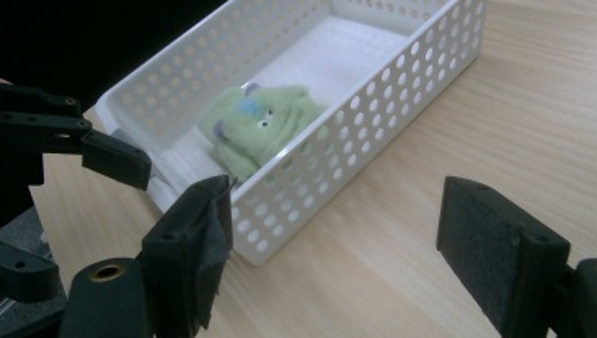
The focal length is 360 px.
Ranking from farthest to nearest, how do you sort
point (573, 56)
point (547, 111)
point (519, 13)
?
1. point (519, 13)
2. point (573, 56)
3. point (547, 111)

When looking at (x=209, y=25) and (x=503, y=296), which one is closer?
(x=503, y=296)

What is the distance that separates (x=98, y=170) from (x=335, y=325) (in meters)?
0.172

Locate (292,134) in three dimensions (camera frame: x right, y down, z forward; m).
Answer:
(-0.004, -0.026, 0.272)

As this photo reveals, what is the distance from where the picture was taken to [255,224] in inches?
8.96

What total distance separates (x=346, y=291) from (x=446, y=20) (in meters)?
0.196

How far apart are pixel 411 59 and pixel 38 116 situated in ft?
0.750

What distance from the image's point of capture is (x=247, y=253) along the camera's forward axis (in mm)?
240

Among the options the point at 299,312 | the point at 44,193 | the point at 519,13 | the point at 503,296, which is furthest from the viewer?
the point at 44,193

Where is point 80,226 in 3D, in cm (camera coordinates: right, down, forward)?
(-22.0, 5.8, 35.8)

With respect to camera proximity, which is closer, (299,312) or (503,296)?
(503,296)

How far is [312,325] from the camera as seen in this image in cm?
22.4

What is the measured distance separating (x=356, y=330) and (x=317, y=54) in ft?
0.937

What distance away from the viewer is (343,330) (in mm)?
216

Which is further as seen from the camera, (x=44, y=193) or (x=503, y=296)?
(x=44, y=193)

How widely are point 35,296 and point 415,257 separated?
200 mm

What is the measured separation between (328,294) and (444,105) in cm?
17.7

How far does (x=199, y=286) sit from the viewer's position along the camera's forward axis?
0.072 meters

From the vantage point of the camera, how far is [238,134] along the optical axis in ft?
0.947

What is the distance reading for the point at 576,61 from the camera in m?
0.271

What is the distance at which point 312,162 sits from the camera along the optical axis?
0.774ft

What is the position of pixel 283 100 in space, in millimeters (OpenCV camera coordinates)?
(-12, -55, 284)

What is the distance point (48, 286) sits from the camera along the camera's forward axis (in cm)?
14.0
